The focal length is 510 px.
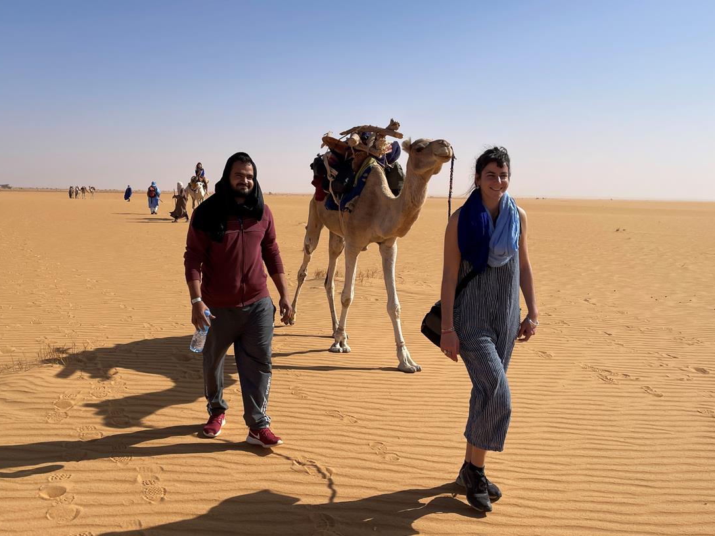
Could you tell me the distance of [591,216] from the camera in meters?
45.2

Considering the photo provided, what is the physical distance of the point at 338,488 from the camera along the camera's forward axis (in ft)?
12.0

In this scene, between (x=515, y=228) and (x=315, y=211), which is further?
(x=315, y=211)

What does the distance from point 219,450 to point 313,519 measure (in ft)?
3.77

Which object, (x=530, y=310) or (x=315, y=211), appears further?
(x=315, y=211)

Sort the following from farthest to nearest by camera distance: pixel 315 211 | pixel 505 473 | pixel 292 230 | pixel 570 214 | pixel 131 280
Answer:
pixel 570 214, pixel 292 230, pixel 131 280, pixel 315 211, pixel 505 473

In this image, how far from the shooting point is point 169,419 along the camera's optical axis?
461 cm

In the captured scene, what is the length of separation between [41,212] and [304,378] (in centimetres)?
3422

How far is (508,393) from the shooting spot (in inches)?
123

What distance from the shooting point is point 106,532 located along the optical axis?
3.05 metres

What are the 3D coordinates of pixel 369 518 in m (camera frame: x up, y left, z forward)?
(-1.63, -0.07, 3.32)

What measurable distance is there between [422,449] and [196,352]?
139 inches

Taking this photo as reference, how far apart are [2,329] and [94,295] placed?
2541mm

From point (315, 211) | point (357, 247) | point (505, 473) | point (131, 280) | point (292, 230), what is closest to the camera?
point (505, 473)

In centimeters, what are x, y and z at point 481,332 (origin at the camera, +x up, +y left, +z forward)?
(-40, -78, 322)

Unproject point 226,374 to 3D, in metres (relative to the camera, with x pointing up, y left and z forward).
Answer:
(-1.24, 1.52, 5.88)

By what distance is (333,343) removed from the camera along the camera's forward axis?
7266 millimetres

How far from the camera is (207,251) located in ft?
12.4

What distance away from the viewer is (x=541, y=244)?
22.0 meters

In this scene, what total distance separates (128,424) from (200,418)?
2.00ft

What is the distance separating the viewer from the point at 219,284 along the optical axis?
375 cm

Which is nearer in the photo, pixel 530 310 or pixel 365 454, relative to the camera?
pixel 530 310

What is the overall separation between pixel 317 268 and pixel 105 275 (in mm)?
5442
